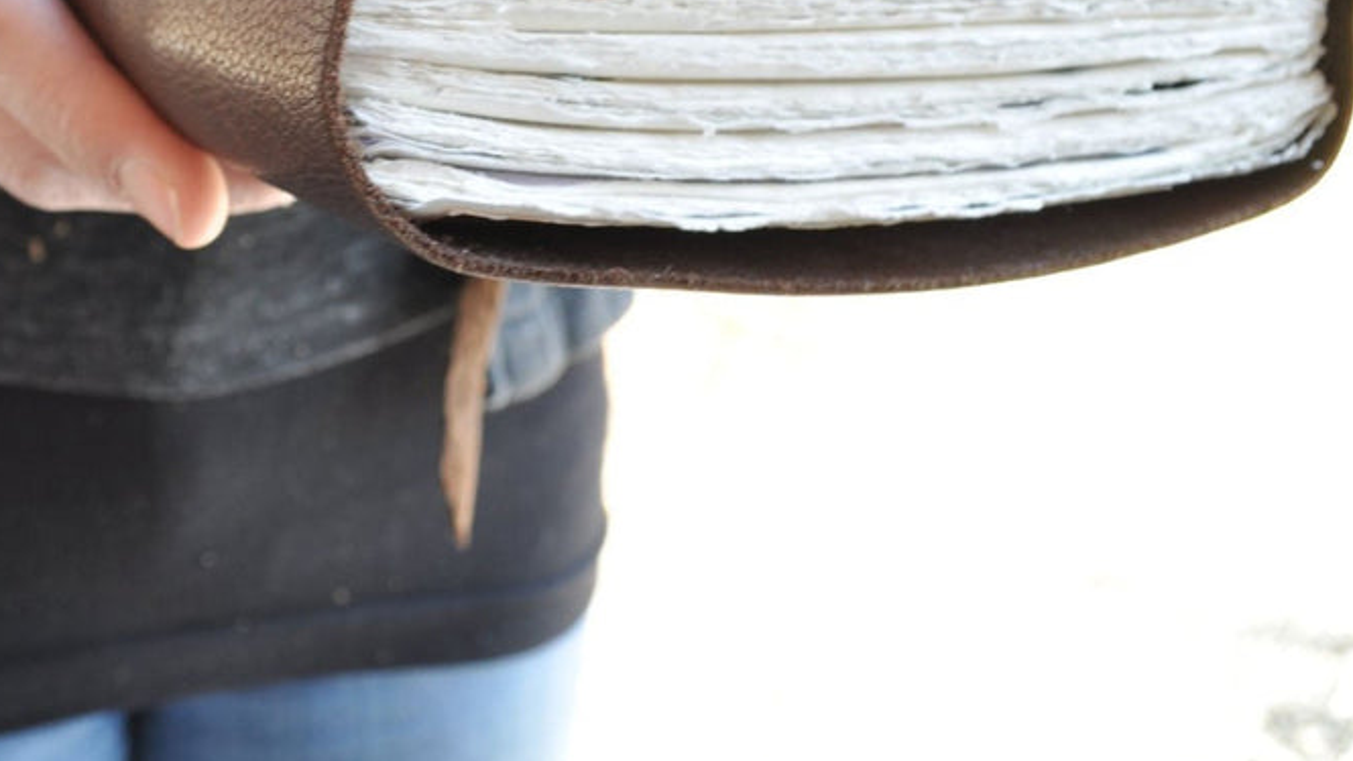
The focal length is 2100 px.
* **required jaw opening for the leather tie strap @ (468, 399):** 8 mm
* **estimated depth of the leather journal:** 310 mm
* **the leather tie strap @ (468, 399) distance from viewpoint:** 401 mm
